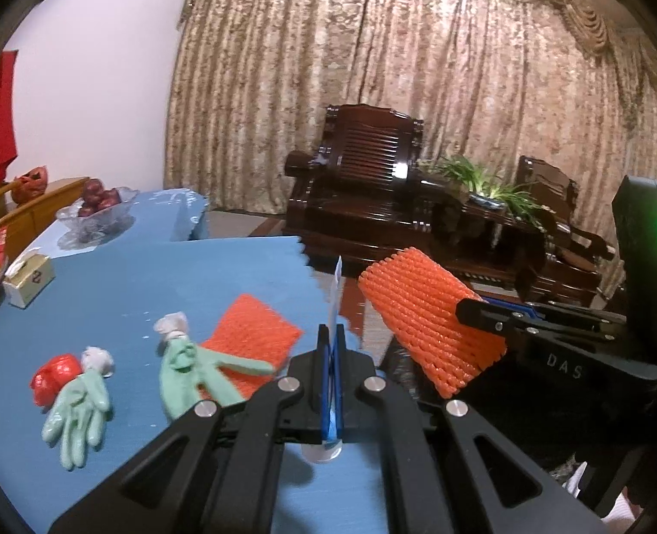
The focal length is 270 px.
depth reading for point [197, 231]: 0.97 meters.
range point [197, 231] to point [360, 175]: 1.21 meters.
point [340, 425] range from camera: 0.07 meters.
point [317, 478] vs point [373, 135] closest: Point [317, 478].
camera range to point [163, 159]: 2.06 meters.
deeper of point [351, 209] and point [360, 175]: Point [360, 175].
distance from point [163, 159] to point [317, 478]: 2.77 meters.
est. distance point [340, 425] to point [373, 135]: 1.94 meters.
